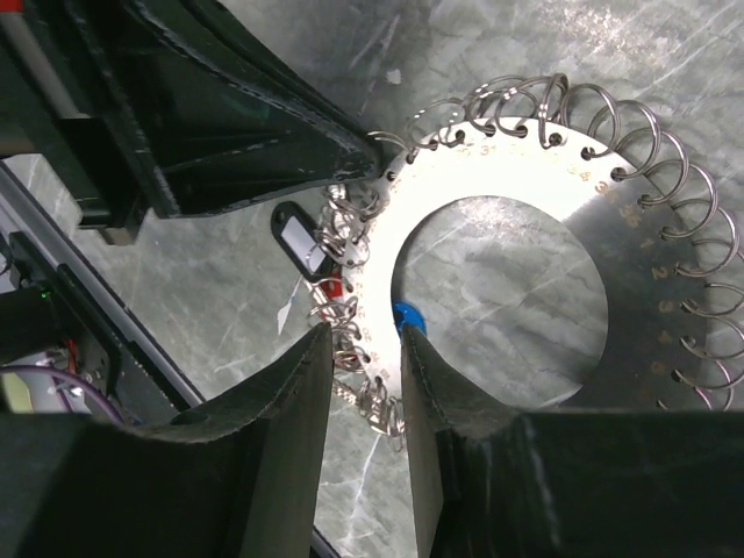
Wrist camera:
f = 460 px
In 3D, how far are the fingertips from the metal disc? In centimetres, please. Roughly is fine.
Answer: 8 cm.
